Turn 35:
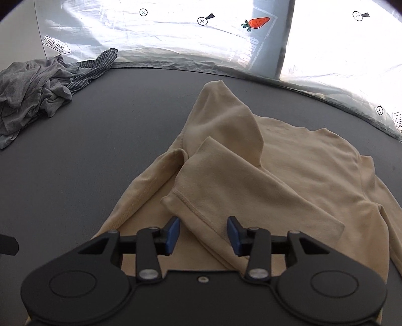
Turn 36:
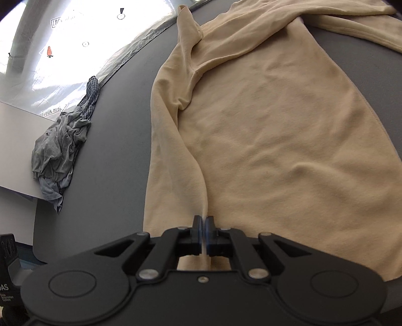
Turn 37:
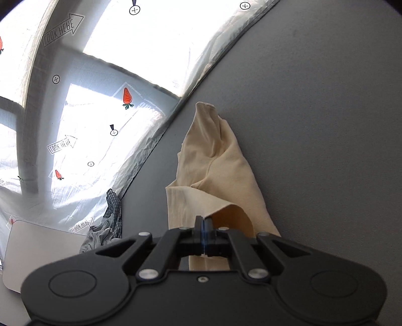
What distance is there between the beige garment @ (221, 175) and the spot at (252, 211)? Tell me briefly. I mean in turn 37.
Straight line: 0.077 meters.

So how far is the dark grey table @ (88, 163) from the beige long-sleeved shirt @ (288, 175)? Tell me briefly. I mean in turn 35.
Roughly 0.273 meters.

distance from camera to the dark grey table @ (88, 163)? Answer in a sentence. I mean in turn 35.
The camera is 0.229 meters from the dark grey table @ (88, 163).

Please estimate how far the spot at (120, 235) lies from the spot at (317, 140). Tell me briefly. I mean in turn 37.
About 0.727 meters.

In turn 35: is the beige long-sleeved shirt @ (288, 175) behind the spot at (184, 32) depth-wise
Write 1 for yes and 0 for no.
0

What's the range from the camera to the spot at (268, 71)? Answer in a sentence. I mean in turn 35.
I'd estimate 0.419 meters.

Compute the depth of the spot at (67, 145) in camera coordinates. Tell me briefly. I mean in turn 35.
0.254 meters.

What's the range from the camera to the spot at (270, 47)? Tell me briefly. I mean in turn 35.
About 0.368 meters from the camera.

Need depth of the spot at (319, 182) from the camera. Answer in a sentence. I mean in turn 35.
It's 0.217 meters away.

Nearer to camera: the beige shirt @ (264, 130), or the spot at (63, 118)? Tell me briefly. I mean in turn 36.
The beige shirt @ (264, 130), it seems.

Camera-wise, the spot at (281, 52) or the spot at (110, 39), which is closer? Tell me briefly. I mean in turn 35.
Should be the spot at (281, 52).

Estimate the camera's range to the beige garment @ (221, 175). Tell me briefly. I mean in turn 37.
Roughly 0.257 meters.

